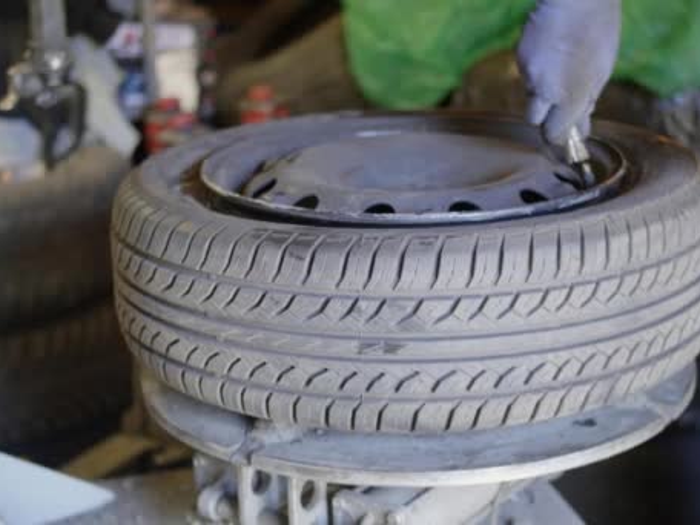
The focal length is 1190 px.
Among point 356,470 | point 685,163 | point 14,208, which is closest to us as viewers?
point 356,470

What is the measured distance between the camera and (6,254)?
2.22 m

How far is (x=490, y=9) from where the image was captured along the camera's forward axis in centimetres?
269

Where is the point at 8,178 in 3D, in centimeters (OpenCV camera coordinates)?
(-66, -16, 232)

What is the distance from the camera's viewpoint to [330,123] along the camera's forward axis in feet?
5.55

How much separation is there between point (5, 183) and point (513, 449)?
1412mm

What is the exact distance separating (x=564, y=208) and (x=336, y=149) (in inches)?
13.6

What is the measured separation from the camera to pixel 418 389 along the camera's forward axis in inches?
44.6

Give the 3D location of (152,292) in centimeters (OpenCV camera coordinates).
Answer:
(-20, 3, 124)

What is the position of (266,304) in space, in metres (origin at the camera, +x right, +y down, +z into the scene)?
(-0.08, 0.04, 1.14)

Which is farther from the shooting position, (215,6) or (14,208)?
(215,6)

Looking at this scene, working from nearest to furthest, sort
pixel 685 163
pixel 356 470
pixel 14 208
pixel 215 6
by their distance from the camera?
pixel 356 470
pixel 685 163
pixel 14 208
pixel 215 6

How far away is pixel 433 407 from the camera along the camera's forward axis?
3.75ft

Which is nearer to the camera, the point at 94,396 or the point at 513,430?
the point at 513,430

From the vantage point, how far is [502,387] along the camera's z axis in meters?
1.14

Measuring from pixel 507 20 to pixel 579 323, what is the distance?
1.68 metres

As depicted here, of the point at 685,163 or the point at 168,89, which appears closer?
the point at 685,163

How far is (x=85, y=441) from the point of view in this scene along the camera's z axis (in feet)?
8.06

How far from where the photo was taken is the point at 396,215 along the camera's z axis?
1247mm

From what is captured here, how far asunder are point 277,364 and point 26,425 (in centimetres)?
135

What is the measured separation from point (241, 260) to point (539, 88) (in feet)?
1.63

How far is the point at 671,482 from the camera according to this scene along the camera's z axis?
2.38 m

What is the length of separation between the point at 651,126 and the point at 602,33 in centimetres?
98
